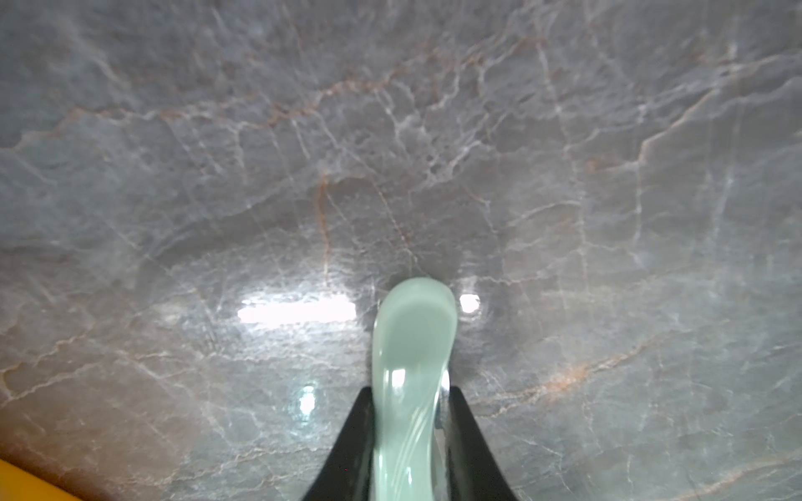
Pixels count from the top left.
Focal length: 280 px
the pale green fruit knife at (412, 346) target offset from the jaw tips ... 0.1 centimeters to the right, then 2.6 centimeters up, then 0.2 centimeters back.
